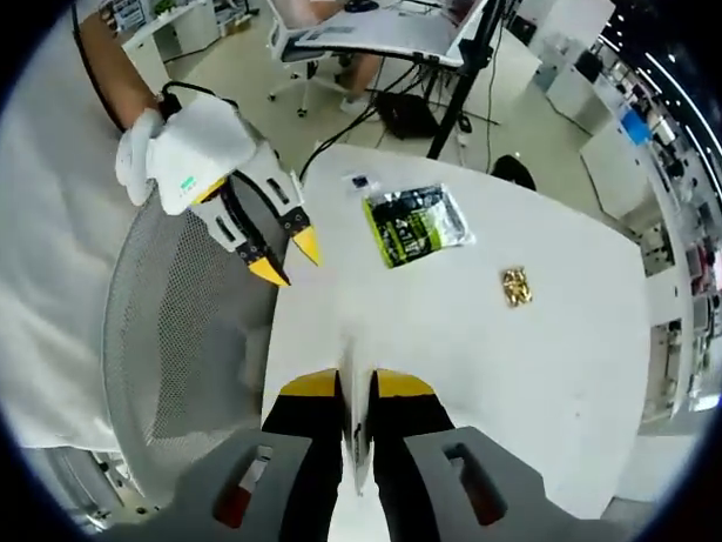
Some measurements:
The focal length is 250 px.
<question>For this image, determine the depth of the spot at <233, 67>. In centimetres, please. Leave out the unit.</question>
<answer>152.6</answer>
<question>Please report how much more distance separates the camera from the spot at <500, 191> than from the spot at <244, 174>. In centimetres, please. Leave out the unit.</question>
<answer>24.1</answer>
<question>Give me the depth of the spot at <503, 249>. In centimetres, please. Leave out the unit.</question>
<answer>37.6</answer>
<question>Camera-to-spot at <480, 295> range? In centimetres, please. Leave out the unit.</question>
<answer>34.7</answer>
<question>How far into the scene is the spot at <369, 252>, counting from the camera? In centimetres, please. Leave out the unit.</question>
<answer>34.8</answer>
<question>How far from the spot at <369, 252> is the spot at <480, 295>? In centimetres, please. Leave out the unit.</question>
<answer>18.3</answer>
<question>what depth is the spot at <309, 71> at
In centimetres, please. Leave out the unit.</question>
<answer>118.5</answer>
